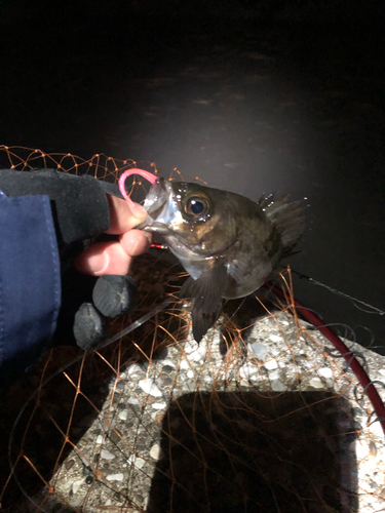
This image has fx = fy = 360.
Who's closer to the camera, the spot at 224,410 or the fish? Reply in plain English.
In the comparison between the spot at 224,410 and the fish, the closer to the camera is the fish.

Tell me the distance from the viewpoint to the spot at 132,439. Answer in centimetres. No need to be exact. Reply in plain English.
The spot at 132,439 sits 28cm from the camera.

What distance separates the spot at 114,282 from the camera (centimetres)? No need to be exact. Reply in plain English.
The distance from the camera to the spot at 114,282 comes out to 22cm.

